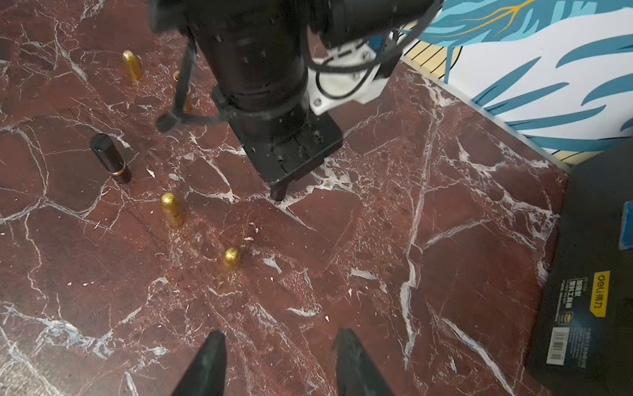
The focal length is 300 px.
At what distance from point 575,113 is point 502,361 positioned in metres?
0.371

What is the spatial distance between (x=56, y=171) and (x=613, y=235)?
0.656 meters

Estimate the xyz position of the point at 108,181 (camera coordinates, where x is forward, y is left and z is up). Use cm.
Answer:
(33.9, 25.1, 1.9)

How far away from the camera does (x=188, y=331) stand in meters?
0.318

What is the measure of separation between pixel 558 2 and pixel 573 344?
39.0cm

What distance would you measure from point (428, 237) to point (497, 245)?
4.10 inches

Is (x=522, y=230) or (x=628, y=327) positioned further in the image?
(x=522, y=230)

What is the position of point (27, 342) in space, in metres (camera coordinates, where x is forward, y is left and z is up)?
(0.273, 0.280, -0.131)

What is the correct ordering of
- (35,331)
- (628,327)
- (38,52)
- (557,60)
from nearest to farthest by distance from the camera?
(35,331) < (628,327) < (38,52) < (557,60)

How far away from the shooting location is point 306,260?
379 millimetres

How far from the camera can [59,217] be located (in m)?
0.312

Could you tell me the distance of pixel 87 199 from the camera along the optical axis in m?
0.326

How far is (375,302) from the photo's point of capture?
38.7cm

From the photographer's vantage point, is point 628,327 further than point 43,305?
Yes

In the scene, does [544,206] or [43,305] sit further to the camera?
[544,206]

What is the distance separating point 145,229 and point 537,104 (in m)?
0.615

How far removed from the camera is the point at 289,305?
1.170 feet

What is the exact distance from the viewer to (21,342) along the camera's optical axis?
272 mm

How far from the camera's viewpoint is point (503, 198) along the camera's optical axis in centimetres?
49.7

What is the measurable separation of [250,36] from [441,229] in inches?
15.14

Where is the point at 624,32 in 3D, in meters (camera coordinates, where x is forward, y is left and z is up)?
(0.420, -0.384, 0.196)

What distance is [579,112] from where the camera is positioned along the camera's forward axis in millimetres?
515

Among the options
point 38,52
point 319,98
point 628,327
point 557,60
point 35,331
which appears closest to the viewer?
point 319,98
